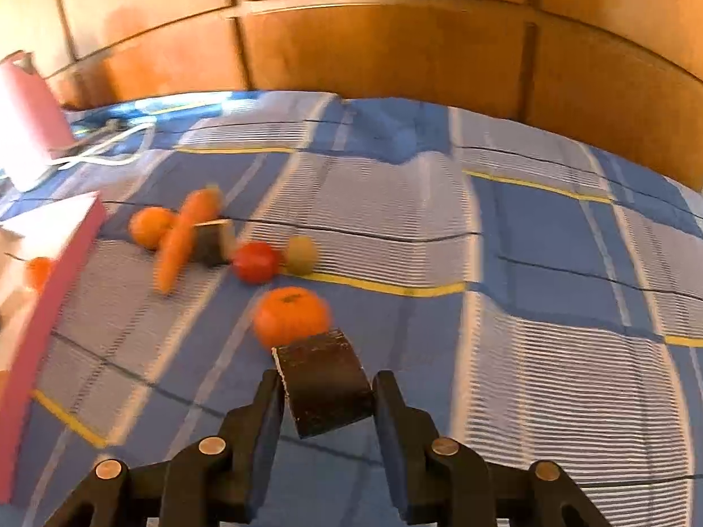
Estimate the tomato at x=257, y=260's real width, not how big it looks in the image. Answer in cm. Looks like 3.1 cm.
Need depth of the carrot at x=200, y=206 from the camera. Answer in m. Maybe 0.262 m.
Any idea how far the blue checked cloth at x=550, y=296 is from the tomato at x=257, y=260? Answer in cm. Looks like 20.1 cm.
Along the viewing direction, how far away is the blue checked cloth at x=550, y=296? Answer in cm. The depth is 20.6 cm.
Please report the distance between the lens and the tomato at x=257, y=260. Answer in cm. The tomato at x=257, y=260 sits about 22.2 cm away.
